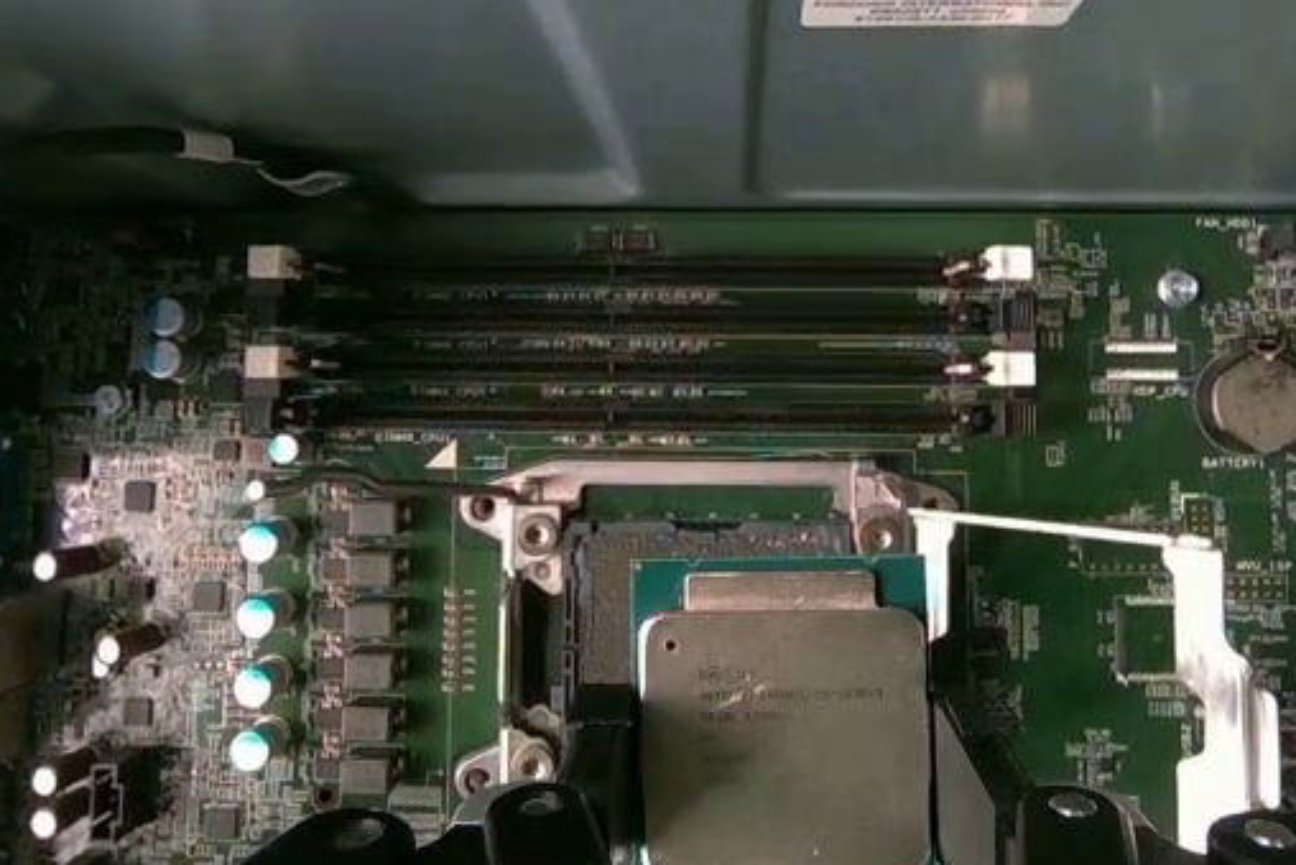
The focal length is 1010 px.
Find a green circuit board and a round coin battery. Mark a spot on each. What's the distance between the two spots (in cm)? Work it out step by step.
Green circuit board: at (1169, 440), depth ~ 20.9 cm
Round coin battery: at (1251, 401), depth ~ 20.4 cm
Offset in the image plane ~ 1.7 cm
Depth offset = 20.9 - 20.4 = 0.5 cm
Distance = sqrt(offset in the image plane**2 + depth offset**2) = sqrt(1.7**2 + 0.5**2) = 1.8 cm
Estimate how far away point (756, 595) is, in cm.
14.8
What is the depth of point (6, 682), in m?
0.197
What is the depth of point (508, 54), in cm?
13.0
